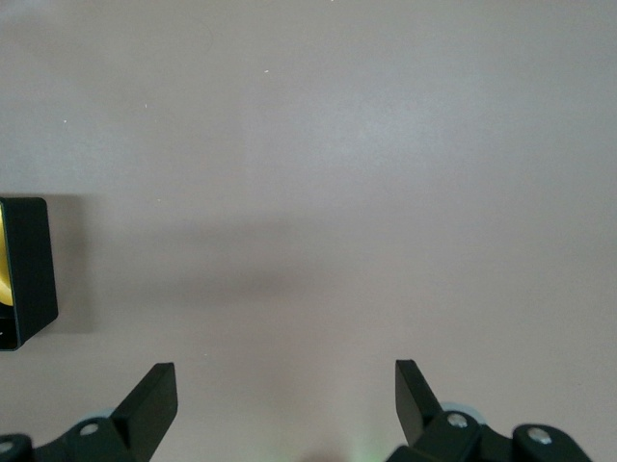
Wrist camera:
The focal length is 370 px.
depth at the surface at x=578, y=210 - 62 centimeters
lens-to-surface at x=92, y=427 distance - 10 centimeters
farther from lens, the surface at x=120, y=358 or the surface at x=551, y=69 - the surface at x=120, y=358
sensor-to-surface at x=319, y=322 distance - 67 centimeters
